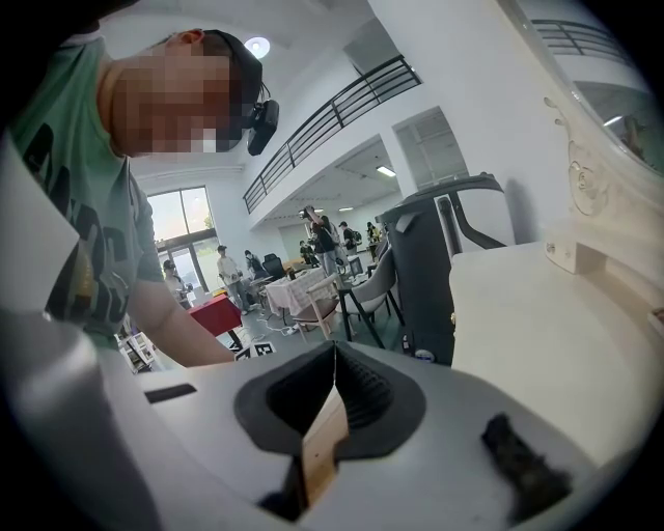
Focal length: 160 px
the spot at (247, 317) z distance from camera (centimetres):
305.2
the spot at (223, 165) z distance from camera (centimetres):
411.6
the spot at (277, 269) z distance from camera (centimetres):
384.0
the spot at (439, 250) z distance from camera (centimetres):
68.5
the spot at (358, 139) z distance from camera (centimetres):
216.0
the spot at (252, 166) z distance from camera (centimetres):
430.0
